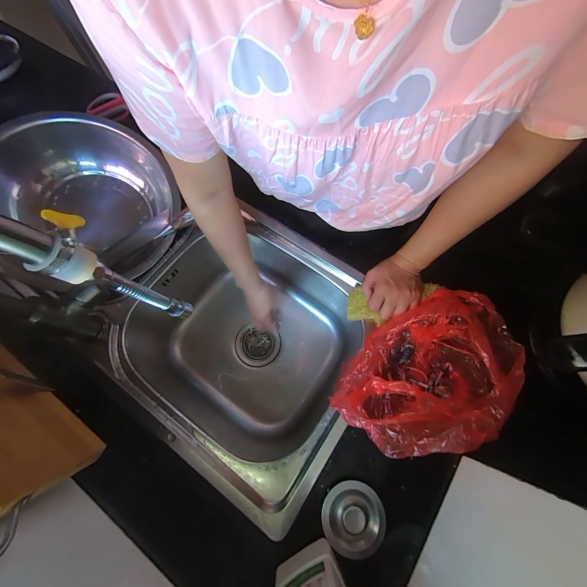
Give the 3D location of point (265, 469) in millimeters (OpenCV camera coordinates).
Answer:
(-42, 263, 383)

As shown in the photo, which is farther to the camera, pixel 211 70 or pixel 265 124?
pixel 265 124

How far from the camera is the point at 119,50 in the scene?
197 mm

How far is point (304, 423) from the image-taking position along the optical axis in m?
0.511

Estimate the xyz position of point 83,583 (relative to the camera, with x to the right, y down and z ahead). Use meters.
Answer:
(-0.229, 0.315, 0.278)

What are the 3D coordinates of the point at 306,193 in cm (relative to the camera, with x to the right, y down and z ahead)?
(1.7, -13.3, 34.0)

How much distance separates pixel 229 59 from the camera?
20.1 centimetres

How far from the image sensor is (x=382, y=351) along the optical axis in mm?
417

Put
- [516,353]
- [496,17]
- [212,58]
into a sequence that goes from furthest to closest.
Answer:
[516,353], [212,58], [496,17]

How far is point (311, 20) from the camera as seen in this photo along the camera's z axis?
0.570 feet

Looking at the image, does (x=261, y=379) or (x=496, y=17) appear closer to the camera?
(x=496, y=17)

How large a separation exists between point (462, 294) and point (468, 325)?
0.064m

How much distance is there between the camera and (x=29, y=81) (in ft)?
2.614

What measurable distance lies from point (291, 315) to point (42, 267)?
0.526 m

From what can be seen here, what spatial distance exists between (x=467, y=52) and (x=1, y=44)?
1.148m

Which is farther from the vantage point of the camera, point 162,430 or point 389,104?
point 162,430

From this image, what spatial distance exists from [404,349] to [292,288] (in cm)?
30.9

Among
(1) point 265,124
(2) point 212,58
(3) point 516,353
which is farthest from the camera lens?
(3) point 516,353

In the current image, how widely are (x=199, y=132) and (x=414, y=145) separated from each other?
0.216m

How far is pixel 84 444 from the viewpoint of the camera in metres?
0.290

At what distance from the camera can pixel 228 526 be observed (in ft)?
1.145

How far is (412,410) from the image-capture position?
0.313 m

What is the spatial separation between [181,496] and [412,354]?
39.0 cm
